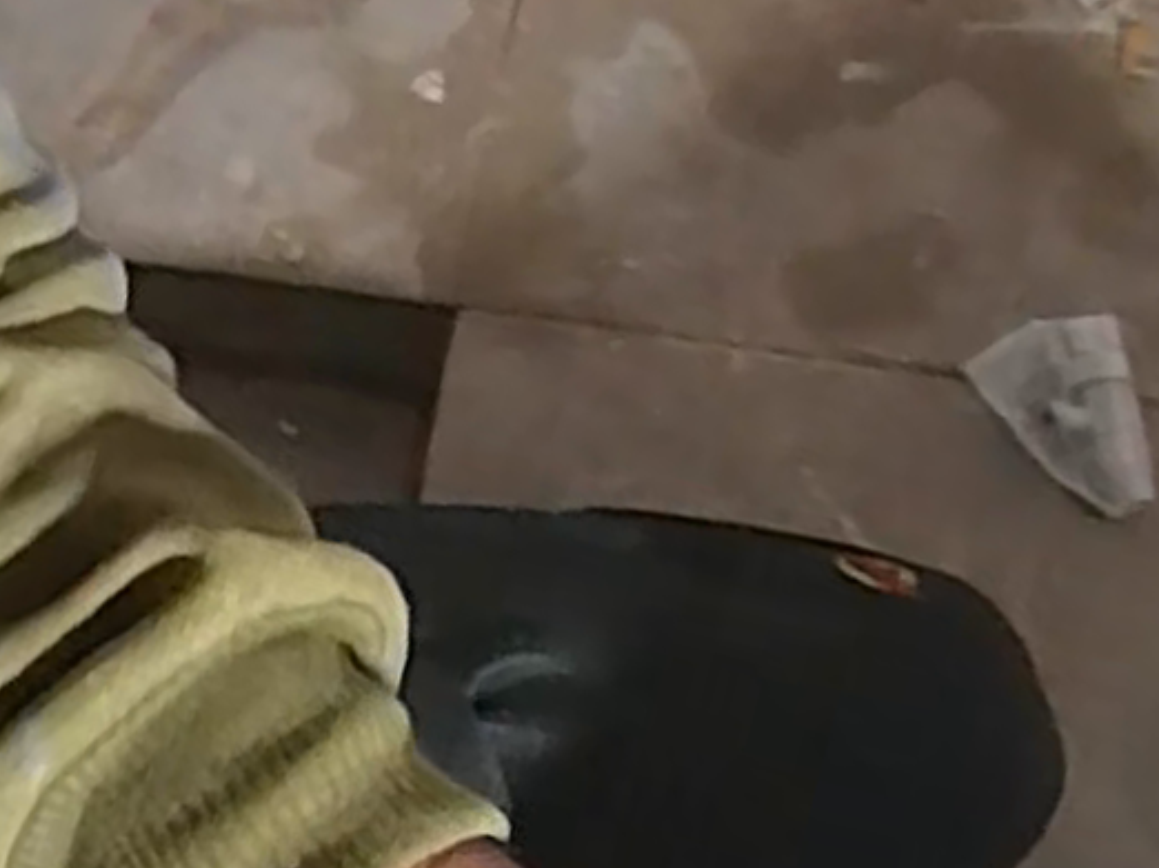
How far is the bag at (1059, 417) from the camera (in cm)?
77.6
